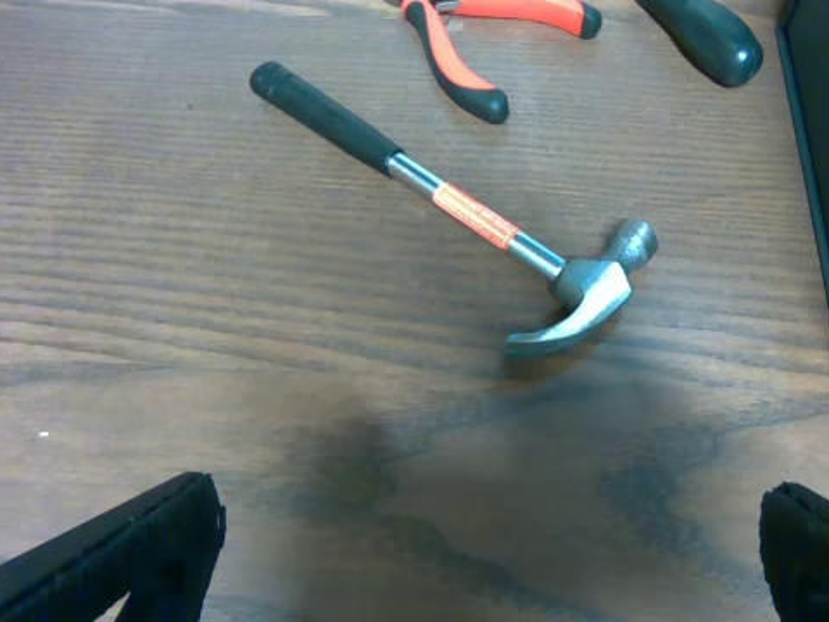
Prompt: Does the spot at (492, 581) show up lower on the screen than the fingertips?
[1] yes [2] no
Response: 1

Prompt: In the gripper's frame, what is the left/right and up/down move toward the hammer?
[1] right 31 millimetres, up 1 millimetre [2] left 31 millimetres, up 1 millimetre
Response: 1

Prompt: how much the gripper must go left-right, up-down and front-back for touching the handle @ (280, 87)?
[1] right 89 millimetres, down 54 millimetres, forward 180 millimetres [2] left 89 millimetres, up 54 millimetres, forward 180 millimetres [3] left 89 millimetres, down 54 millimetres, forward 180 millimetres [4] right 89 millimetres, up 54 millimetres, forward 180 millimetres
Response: 2

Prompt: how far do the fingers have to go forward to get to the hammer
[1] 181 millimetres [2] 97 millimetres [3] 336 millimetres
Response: 2

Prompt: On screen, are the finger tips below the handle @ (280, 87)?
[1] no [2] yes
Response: 2

